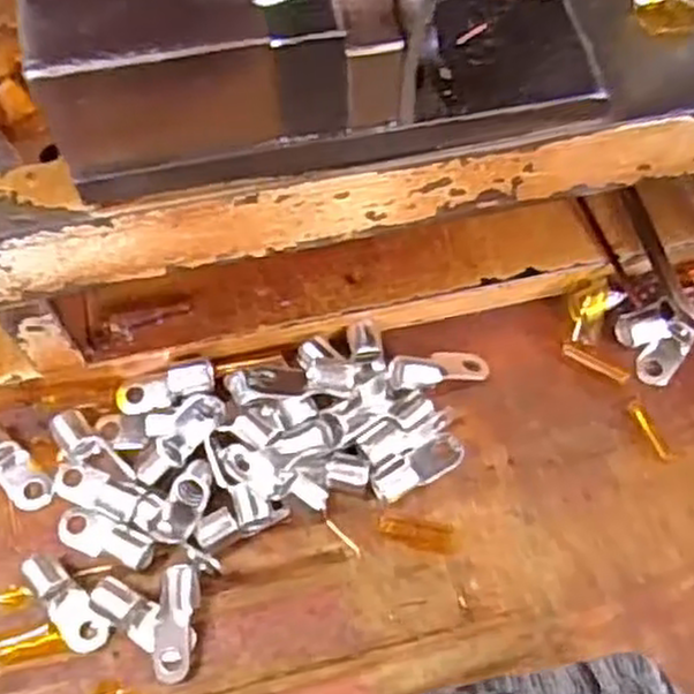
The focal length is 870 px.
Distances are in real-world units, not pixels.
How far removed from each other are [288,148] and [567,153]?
7.5 cm

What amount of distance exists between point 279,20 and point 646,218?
0.16 m

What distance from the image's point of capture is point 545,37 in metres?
0.23

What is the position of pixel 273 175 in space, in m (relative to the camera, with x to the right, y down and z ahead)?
(-0.017, -0.041, 0.218)

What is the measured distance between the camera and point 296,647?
0.813ft

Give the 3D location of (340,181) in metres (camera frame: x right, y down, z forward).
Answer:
(-0.001, -0.041, 0.223)

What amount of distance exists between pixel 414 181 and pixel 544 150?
0.116 ft

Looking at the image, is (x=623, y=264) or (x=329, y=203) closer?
(x=329, y=203)

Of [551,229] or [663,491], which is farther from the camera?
[551,229]

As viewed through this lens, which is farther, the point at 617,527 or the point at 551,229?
the point at 551,229

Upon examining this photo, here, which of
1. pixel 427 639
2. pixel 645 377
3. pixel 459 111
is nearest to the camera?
pixel 459 111

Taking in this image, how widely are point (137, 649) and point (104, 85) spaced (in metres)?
0.15

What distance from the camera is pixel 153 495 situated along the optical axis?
26.1 cm

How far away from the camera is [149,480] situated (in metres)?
0.26

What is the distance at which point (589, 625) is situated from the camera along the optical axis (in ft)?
0.81

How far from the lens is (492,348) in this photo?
292mm

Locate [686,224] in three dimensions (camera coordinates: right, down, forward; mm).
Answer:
(117, -42, 296)

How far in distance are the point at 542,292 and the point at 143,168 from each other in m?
0.14

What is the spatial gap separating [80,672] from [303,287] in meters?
0.13

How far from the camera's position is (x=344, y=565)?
0.26 meters

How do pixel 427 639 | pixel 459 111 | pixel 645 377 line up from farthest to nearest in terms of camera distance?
pixel 645 377, pixel 427 639, pixel 459 111

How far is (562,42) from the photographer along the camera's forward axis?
22.6 centimetres

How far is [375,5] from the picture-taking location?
0.638 feet
